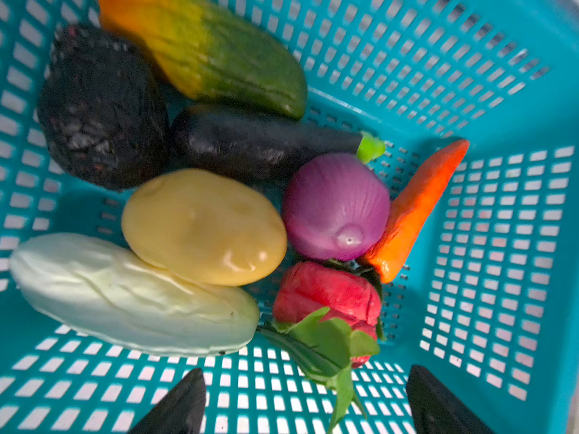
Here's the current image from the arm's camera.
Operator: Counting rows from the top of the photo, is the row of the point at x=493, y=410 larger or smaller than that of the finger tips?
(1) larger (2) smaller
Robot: 1
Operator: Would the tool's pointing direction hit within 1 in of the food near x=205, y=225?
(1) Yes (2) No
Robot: 2
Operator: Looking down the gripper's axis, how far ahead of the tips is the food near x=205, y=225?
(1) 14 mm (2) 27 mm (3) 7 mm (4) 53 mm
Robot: 4
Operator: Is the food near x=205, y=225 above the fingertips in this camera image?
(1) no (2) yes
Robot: 2
